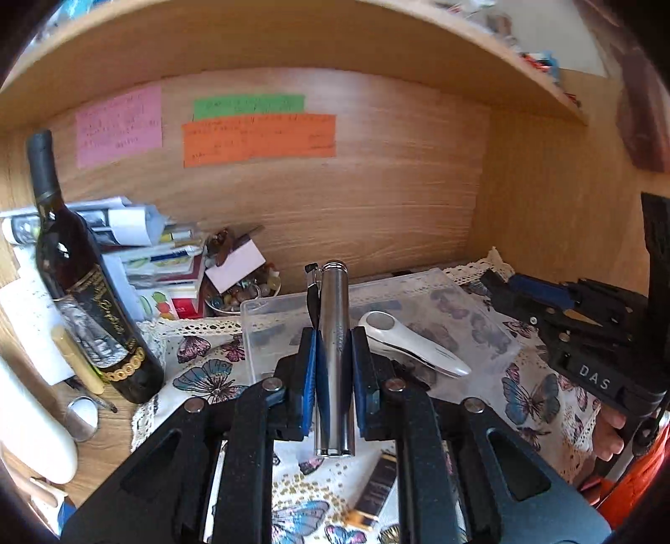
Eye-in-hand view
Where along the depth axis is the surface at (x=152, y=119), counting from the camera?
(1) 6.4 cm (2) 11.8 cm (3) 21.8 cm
(3) 21.8 cm
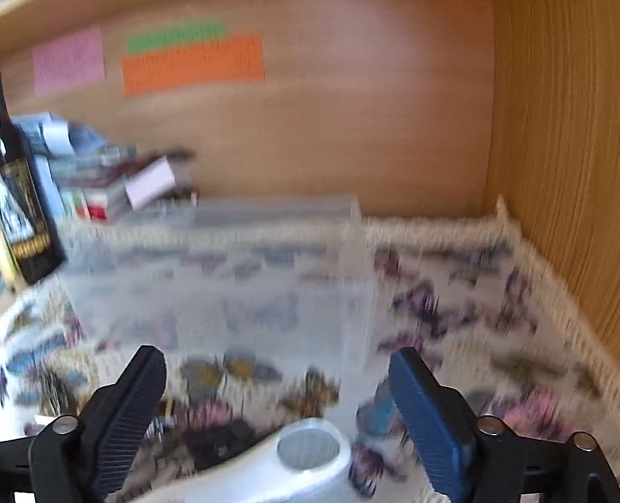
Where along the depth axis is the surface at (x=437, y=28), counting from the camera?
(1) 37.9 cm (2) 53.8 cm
(1) 37.9 cm
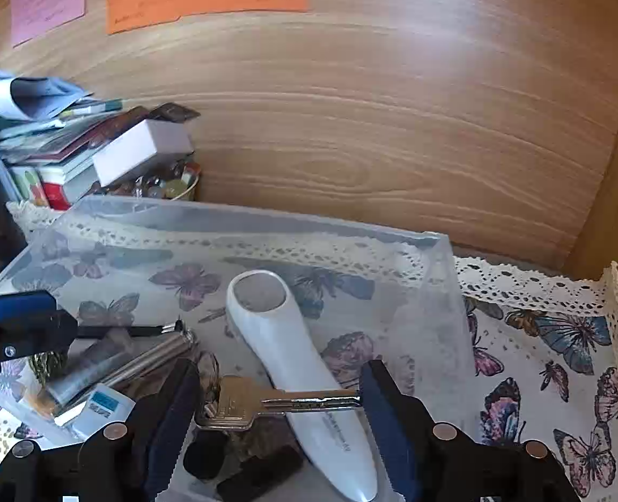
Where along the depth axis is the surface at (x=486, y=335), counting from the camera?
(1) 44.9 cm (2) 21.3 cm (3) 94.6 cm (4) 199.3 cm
(2) 21.3 cm
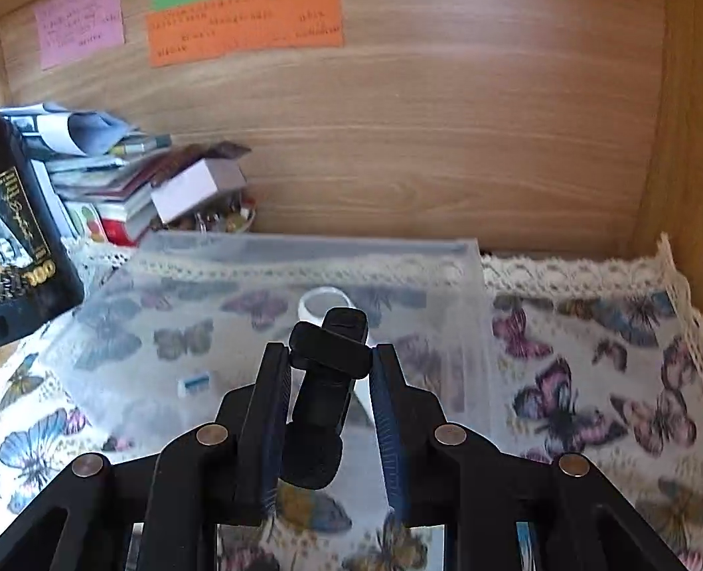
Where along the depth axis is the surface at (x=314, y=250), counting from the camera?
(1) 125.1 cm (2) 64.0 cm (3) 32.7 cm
(3) 32.7 cm
